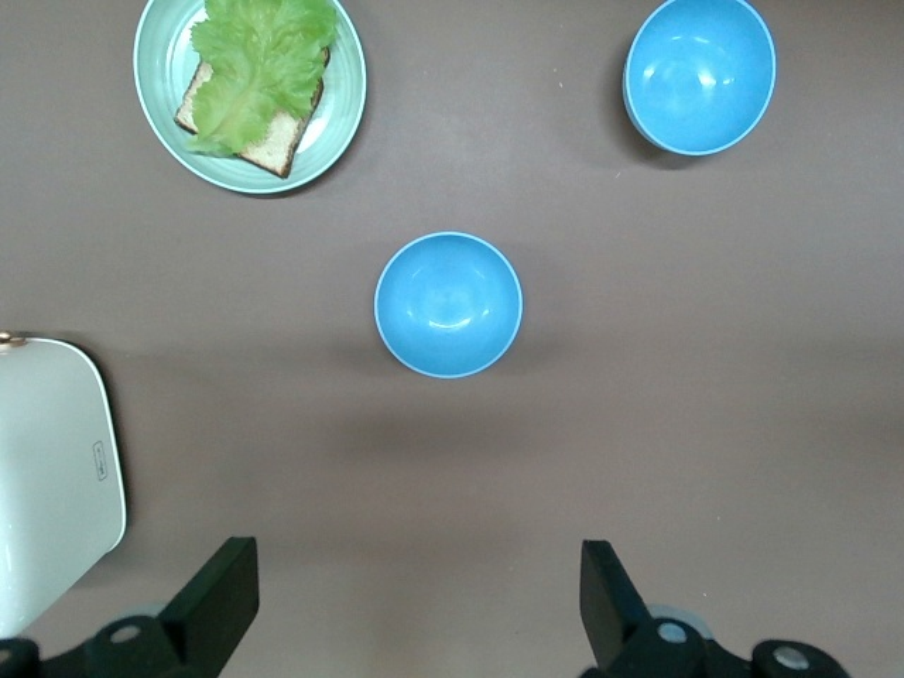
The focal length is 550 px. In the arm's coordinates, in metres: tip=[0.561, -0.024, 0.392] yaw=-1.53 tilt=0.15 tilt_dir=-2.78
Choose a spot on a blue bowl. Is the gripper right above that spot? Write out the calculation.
Blue bowl: at (447, 300)
Where the gripper would land: (427, 320)
Offset right in the image ≈ 0.020 m
Offset up in the image ≈ 0.019 m
Image right, in the arm's axes = (cos(yaw), sin(yaw)) = (cos(-1.53), sin(-1.53)) = (0.041, -0.999)
Image up, in the arm's axes = (-sin(yaw), cos(yaw)) = (0.999, 0.041)
Move = offset right * image right + offset up * image up = 0.020 * (0.041, -0.999) + 0.019 * (0.999, 0.041) = (0.020, -0.019) m
Goal = tip + move = (0.561, -0.024) + (0.020, -0.019) = (0.581, -0.043) m
Distance to move = sqrt(0.020^2 + (-0.019)^2) = 0.028 m
Lined up (within 0.02 m)? 0.028 >= 0.02, so no
